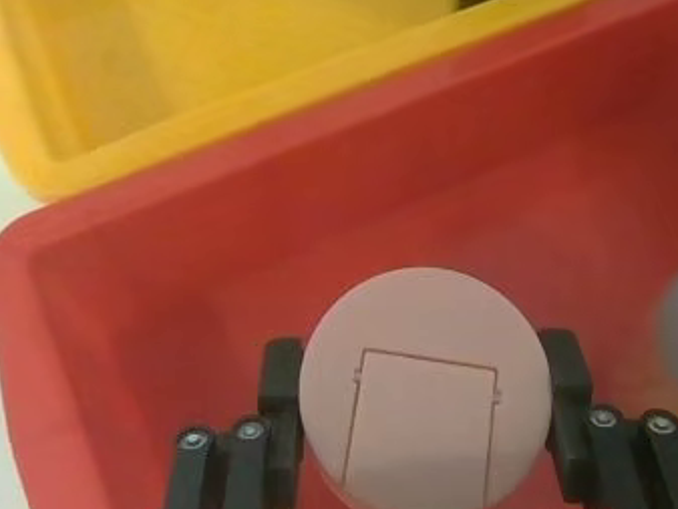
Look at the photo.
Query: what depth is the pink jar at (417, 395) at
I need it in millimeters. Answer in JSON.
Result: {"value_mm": 162}
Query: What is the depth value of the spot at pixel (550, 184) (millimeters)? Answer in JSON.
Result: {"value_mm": 272}
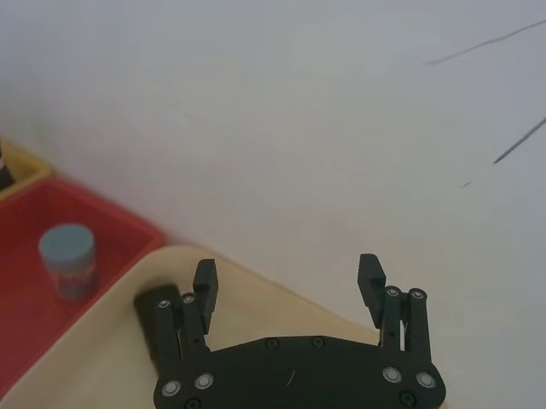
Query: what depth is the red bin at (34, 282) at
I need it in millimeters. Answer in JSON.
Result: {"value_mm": 378}
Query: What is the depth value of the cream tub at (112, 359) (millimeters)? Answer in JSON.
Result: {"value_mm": 342}
